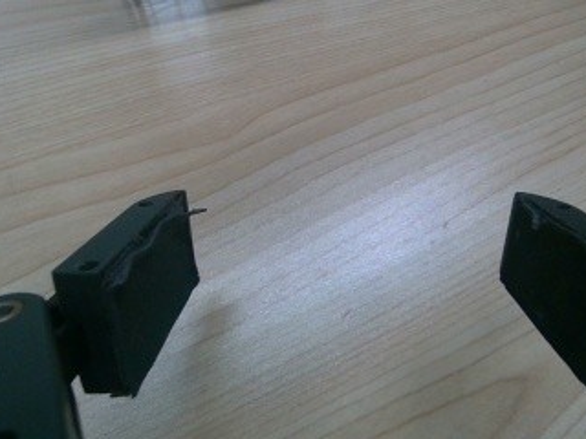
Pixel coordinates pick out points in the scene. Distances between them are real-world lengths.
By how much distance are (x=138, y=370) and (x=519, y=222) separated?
0.290 feet

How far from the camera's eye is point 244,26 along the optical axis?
0.620ft

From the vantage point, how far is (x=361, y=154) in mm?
156

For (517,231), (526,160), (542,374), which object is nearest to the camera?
(517,231)

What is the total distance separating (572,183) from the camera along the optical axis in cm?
15.4

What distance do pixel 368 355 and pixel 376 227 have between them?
0.146ft

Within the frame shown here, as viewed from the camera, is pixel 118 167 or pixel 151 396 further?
pixel 118 167

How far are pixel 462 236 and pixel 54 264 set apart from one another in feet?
0.449

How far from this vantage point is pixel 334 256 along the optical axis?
13.5 cm

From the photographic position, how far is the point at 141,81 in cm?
16.9

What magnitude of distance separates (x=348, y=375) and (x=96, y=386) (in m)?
0.069

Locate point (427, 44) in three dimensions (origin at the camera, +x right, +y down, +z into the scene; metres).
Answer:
(0.066, -0.086, 0.190)

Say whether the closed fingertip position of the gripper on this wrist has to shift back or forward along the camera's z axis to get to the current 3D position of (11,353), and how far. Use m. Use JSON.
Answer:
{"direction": "back", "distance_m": 0.051}

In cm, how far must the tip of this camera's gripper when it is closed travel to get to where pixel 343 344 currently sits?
3.8

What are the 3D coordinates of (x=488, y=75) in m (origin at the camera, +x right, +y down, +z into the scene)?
(0.093, -0.068, 0.181)

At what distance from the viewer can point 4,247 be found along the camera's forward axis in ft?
0.435

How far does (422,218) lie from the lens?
0.469 ft

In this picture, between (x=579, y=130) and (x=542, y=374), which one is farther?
(x=579, y=130)

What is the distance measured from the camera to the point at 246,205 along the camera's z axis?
0.143 m

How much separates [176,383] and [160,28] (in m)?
0.154

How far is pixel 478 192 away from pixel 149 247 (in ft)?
0.403

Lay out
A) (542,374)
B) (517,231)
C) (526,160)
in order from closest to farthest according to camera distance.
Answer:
(517,231) → (542,374) → (526,160)

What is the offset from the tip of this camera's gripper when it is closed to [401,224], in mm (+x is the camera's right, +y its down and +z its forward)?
(21, 0, 31)

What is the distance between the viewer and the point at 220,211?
14.2 centimetres

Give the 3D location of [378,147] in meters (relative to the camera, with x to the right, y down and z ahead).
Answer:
(0.034, -0.029, 0.158)

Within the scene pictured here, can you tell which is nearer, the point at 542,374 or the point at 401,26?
the point at 542,374

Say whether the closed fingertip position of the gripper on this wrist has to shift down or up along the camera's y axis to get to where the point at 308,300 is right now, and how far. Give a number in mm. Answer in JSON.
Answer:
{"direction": "down", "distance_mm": 24}
